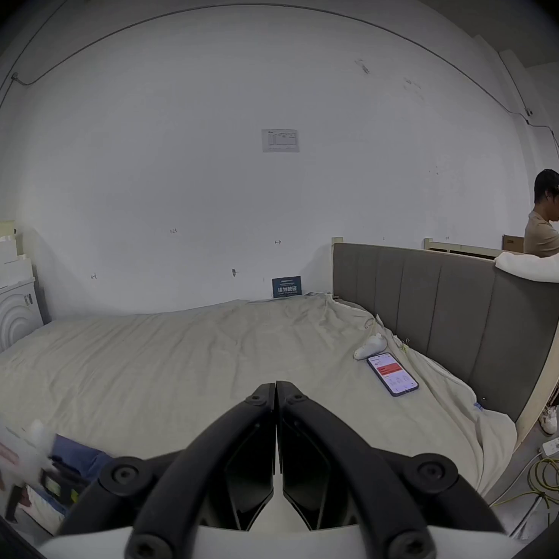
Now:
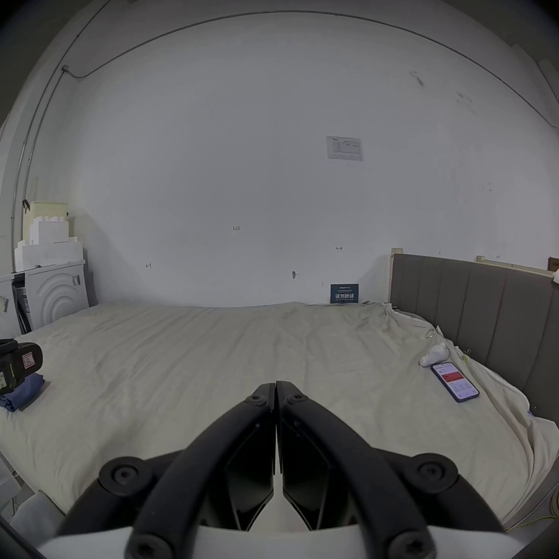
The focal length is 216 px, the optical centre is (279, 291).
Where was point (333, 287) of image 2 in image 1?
[275, 281]
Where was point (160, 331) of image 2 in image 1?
[106, 343]
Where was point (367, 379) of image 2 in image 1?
[296, 377]
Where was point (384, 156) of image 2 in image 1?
[322, 145]
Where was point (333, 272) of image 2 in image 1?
[274, 266]
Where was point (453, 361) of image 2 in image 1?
[392, 351]
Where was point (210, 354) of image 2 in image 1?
[148, 363]
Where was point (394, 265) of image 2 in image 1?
[334, 254]
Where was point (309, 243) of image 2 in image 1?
[247, 239]
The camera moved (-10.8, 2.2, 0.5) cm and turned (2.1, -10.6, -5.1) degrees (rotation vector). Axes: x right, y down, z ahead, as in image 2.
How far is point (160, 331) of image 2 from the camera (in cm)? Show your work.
Match in image 1: (106, 343)
Lens distortion: too large to triangulate
Estimated depth ≈ 83.5 cm
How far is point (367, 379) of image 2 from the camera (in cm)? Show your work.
Match in image 1: (296, 377)
Lens distortion: too large to triangulate
Estimated depth ≈ 50.3 cm
